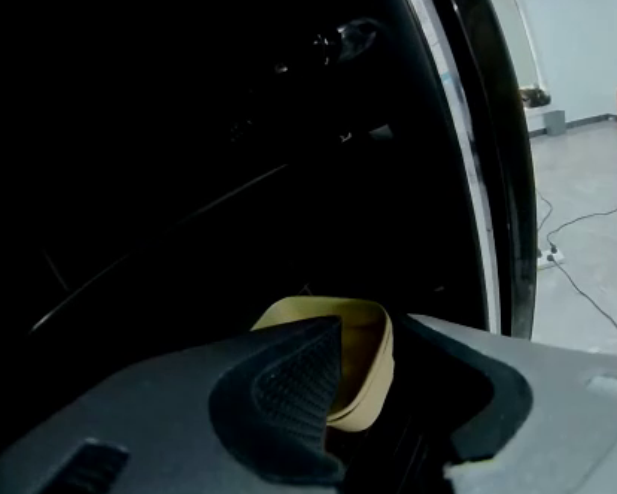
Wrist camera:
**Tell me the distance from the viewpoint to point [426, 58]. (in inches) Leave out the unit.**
4.6

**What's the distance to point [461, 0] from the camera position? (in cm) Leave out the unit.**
8.0

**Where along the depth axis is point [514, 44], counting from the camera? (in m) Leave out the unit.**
1.281

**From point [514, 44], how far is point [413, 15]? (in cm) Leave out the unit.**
350.2

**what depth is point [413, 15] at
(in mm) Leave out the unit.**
101

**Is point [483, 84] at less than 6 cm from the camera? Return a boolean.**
false

